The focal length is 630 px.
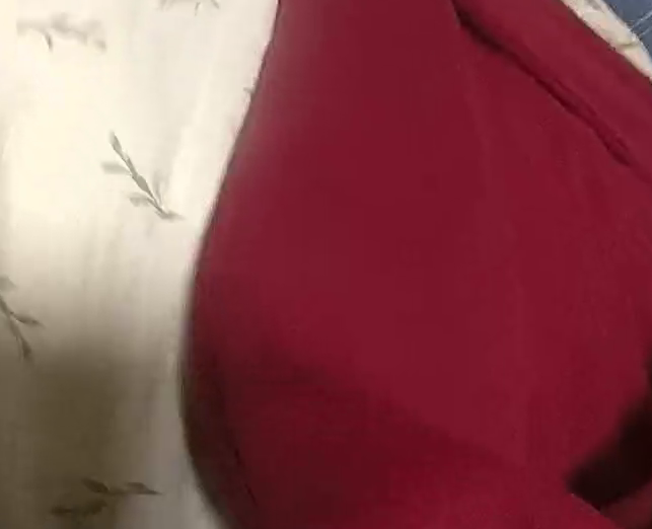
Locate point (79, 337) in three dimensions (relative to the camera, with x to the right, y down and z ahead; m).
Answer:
(-0.051, 0.014, 0.123)

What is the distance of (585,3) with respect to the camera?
49.6 centimetres

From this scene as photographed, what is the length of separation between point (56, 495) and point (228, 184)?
0.091 metres

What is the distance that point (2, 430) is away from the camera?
0.106 meters

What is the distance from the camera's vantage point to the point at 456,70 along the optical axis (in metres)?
0.260

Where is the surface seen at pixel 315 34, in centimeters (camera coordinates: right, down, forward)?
(-0.3, -8.3, 21.4)

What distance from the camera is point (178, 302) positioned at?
5.66 inches

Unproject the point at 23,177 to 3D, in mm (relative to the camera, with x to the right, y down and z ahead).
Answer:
(-66, -22, 128)

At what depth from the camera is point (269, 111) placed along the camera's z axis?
18.7cm

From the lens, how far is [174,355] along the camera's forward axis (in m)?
0.138

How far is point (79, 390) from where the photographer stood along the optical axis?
0.120 m

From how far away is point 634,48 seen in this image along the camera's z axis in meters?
0.511

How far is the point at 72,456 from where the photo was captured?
0.114 meters
